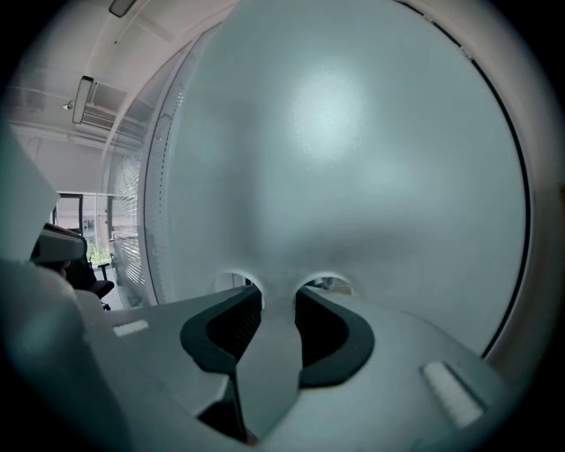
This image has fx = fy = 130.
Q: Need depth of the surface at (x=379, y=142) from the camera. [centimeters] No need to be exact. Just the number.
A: 16
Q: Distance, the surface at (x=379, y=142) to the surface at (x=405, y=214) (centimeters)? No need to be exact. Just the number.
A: 12
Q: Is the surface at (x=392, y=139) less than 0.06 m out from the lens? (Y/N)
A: N
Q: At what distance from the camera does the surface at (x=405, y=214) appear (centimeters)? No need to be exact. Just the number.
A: 16
